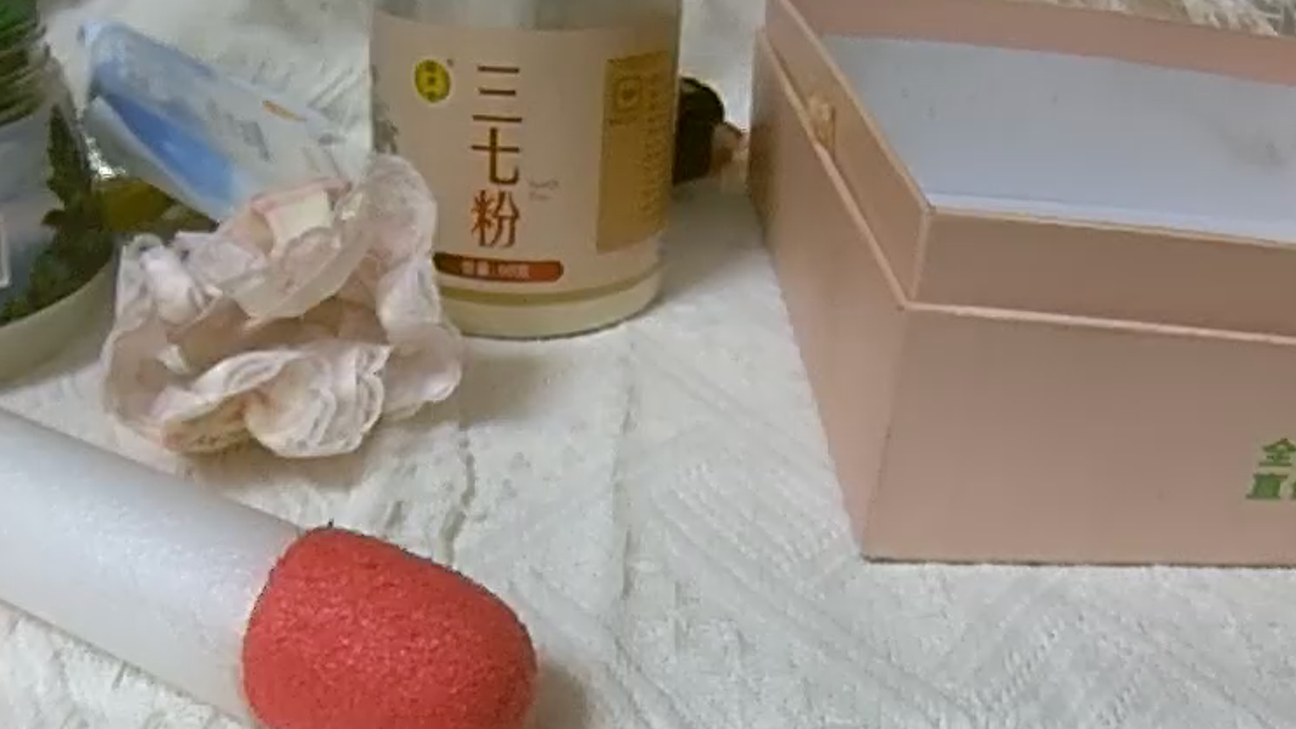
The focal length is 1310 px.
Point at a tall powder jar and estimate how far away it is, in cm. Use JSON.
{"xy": [527, 94], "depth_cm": 26.5}
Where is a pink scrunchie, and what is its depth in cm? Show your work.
Location: (284, 338)
Edge pixels: (105, 387), (437, 284)
Span in the image = √((437 - 105)² + (387 - 284)²) = 348 px
Actual span ≈ 6.4 cm
Distance = focal length × actual span / span in the image = 1310 × 6.4 / 348 = 24.1 cm
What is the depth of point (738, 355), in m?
0.29
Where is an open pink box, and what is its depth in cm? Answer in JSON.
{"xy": [1223, 373], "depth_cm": 20.7}
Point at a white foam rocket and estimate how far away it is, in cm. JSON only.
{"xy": [93, 529], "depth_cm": 18.2}
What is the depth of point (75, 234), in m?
0.27
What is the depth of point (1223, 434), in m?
0.21
